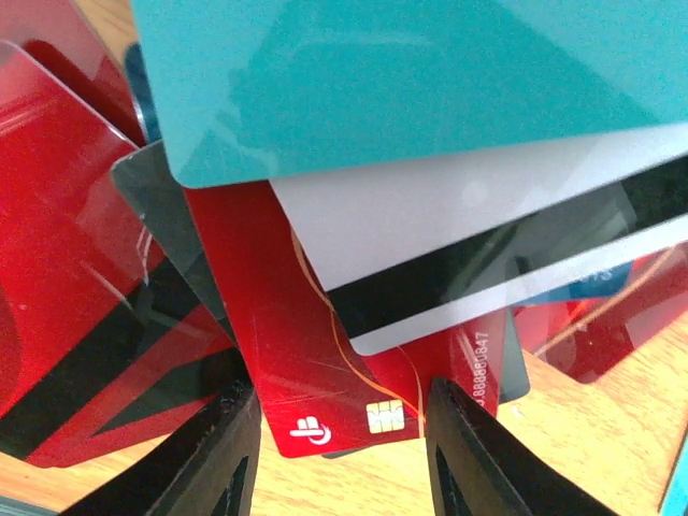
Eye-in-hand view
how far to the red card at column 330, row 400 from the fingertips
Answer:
0.7 centimeters
